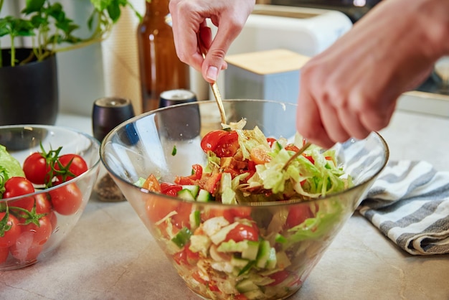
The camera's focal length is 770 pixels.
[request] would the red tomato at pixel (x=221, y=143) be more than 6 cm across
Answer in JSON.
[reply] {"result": false}
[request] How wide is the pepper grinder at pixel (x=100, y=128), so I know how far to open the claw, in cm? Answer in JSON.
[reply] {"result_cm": 5.5}
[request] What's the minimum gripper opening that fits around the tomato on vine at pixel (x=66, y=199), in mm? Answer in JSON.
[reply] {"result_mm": 32}
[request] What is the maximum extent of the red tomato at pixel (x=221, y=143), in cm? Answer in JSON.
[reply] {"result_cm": 4.0}
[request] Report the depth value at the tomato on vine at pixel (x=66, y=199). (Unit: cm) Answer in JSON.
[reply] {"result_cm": 80.7}
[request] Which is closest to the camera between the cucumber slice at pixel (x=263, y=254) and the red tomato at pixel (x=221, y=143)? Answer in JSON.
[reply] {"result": "cucumber slice"}
